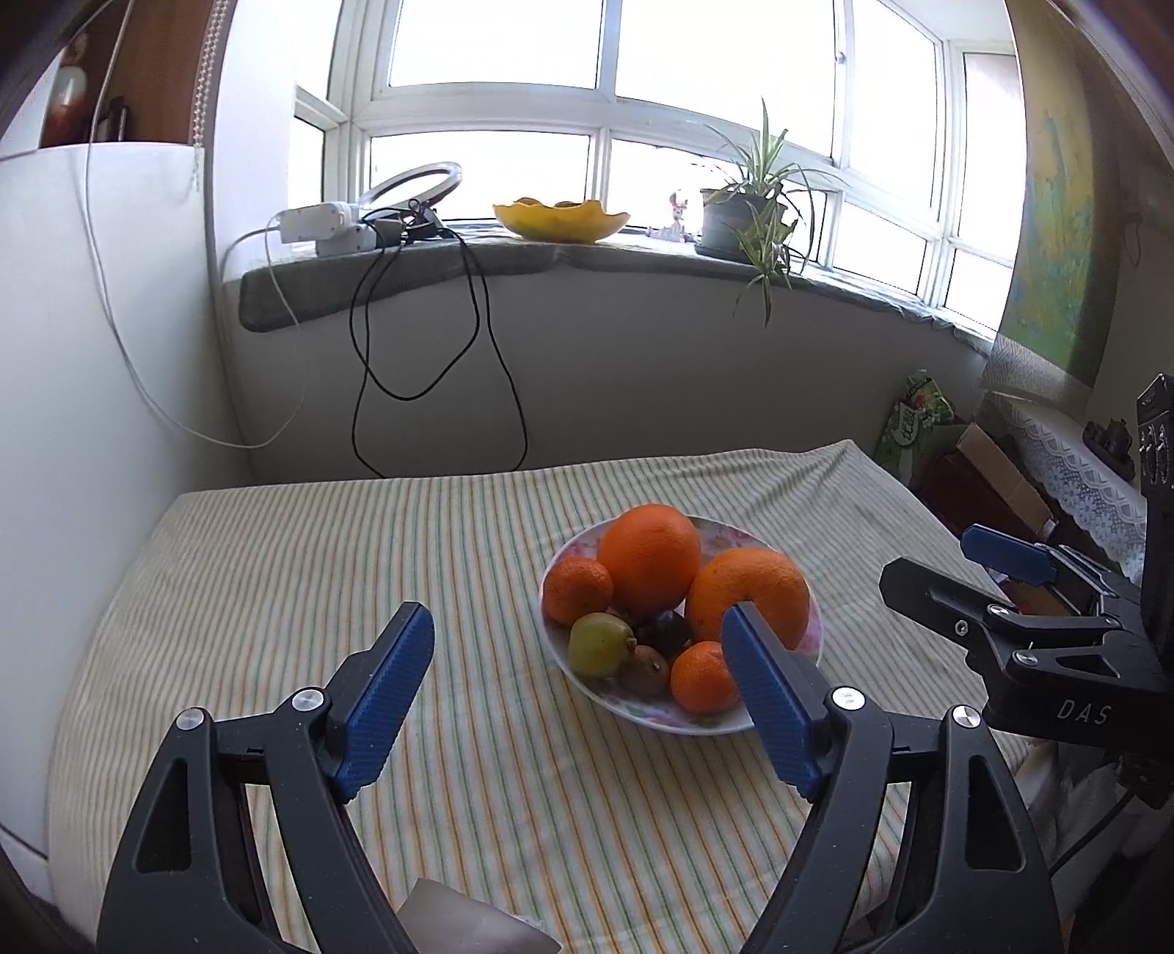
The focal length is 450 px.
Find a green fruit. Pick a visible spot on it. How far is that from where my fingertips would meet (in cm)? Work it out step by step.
Where the fingertips would meet: at (577, 605), depth ≈ 13.1 cm
Green fruit: at (601, 643), depth ≈ 20.8 cm
Ahead = object depth - fingertip depth = 20.8 - 13.1 = 7.7 cm
Right of the fingertips ≈ 1.1 cm
Down from the fingertips ≈ 4.1 cm
Total distance = sqrt(ahead^2 + right^2 + down^2) = sqrt(7.7^2 + 1.1^2 + 4.1^2) = 8.8 cm
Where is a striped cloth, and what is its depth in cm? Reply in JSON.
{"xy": [569, 816], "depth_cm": 17.6}
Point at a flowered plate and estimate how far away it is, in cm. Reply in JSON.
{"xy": [658, 713], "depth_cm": 20.3}
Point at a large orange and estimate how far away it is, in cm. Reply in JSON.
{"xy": [756, 574], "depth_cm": 22.7}
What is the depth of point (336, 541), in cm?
32.3
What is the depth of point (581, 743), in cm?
21.1
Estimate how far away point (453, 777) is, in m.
0.187
